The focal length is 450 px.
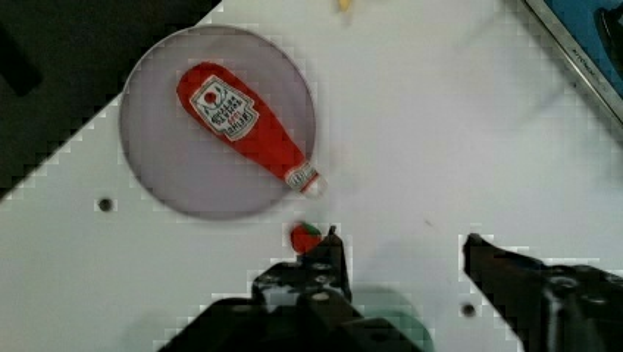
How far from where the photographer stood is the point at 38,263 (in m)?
0.574

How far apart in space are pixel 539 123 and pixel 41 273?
67.2cm

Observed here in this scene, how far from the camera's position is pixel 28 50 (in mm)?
1300

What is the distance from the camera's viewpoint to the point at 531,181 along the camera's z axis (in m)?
0.603

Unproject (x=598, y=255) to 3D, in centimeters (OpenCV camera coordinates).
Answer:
(37.1, 11.2, 60.1)

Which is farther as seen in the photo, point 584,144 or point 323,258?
point 584,144

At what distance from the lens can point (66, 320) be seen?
22.59 inches

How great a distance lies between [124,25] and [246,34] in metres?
0.913

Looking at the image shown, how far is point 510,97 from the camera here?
0.603m

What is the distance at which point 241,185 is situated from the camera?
0.585 m

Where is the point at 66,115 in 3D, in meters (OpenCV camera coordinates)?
(-0.734, -0.164, 1.328)

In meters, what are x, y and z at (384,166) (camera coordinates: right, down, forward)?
(0.087, -0.006, 0.598)

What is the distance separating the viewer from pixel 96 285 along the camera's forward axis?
577 mm

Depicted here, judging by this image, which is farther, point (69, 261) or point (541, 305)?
point (69, 261)

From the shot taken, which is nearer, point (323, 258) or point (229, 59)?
point (323, 258)

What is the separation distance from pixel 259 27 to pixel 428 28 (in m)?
0.221

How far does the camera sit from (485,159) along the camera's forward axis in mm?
602

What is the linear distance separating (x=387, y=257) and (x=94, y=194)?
38.2cm

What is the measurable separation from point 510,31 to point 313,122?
11.33 inches

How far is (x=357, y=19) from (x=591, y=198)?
390 millimetres

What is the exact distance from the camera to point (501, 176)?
1.973 ft
